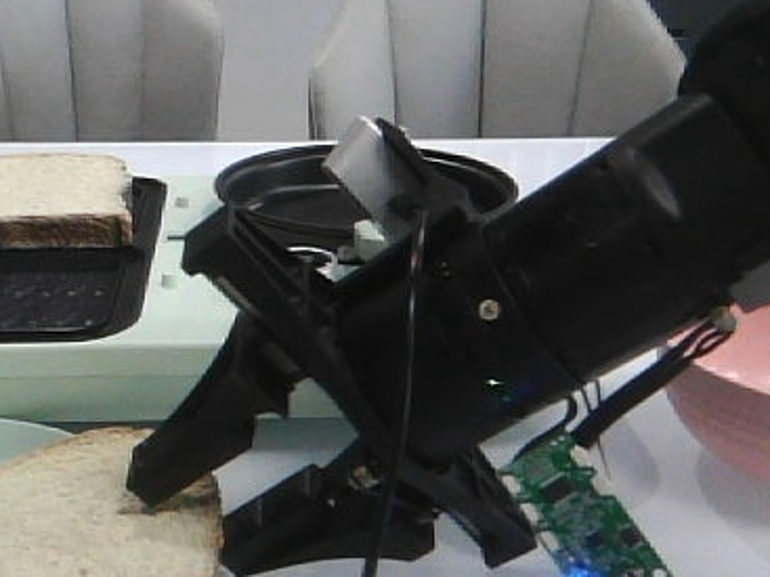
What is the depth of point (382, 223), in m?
0.368
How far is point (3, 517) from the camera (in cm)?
36.7
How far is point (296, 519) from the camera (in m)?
0.350
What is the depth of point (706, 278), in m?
0.269
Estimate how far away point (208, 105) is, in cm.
176.1
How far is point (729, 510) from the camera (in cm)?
41.6
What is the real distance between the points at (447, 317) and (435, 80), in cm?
117.3
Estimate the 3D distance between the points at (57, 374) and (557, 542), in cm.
21.7
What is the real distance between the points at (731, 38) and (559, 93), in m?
1.164
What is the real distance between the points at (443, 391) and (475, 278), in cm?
3.3
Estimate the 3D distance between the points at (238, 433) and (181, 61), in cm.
152.6
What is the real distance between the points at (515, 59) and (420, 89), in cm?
13.3
